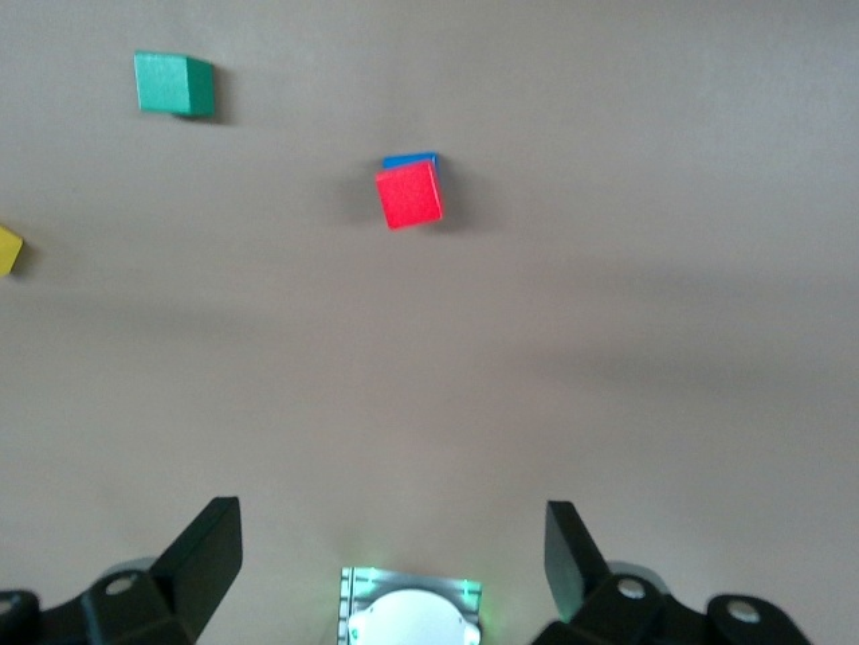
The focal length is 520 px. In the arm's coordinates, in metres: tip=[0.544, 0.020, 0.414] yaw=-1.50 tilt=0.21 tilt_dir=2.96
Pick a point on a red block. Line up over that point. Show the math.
Red block: pixel (410, 194)
Spot straight below the gripper: (439, 257)
Offset right in the picture ≈ -0.022 m
Offset up in the picture ≈ 0.074 m
Picture right, in the arm's axes = (cos(yaw), sin(yaw)) = (cos(-1.50), sin(-1.50)) = (0.071, -0.997)
Picture up, in the arm's axes = (-sin(yaw), cos(yaw)) = (0.997, 0.071)
Move = offset right × picture right + offset up × picture up = -0.022 × (0.071, -0.997) + 0.074 × (0.997, 0.071) = (0.072, 0.027) m
Target = tip + move = (0.544, 0.020) + (0.072, 0.027) = (0.616, 0.047) m
Length of the move = √(0.072² + 0.027²) = 0.077 m
Lined up already (within 0.02 m)? 0.077 ≥ 0.02, so no
